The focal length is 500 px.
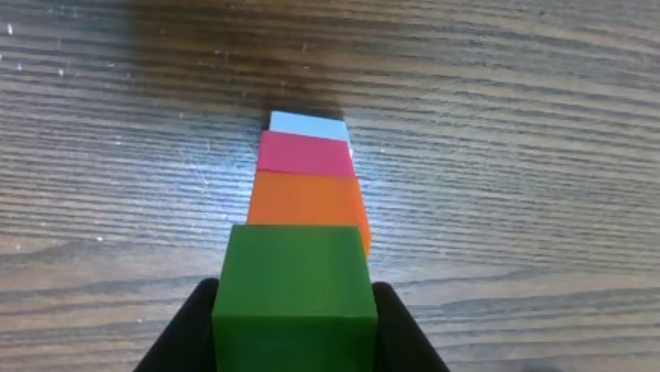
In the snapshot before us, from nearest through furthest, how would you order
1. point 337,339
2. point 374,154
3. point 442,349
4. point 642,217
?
1. point 337,339
2. point 374,154
3. point 642,217
4. point 442,349

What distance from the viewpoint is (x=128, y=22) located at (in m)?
0.15

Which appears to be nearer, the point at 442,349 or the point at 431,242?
the point at 431,242

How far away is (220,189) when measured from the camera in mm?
180

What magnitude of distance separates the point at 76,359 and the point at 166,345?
16.6 centimetres

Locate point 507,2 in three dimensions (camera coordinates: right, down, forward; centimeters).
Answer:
(5.6, -5.9, 16.0)

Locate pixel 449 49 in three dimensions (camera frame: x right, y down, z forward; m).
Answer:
(0.039, -0.045, 0.165)

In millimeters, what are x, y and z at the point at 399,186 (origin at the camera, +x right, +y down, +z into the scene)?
(25, 0, 185)

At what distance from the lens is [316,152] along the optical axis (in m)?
0.15

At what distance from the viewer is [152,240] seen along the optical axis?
187 millimetres

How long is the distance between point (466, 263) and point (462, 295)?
0.61 inches

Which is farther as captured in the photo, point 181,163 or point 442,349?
point 442,349

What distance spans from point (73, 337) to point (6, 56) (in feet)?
0.39

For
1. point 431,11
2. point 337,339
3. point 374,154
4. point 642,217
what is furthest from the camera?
point 642,217

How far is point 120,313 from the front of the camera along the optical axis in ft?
0.66

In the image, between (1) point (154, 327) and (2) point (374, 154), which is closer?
(2) point (374, 154)

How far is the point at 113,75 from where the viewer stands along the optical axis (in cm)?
15.9

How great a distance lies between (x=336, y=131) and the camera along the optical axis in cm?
16.5

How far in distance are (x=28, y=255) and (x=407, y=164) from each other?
0.490ft

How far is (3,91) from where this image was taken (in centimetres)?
15.8

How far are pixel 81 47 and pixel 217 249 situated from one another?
8.8 cm

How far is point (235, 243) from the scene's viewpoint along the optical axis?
95mm

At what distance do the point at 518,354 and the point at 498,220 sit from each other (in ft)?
0.23
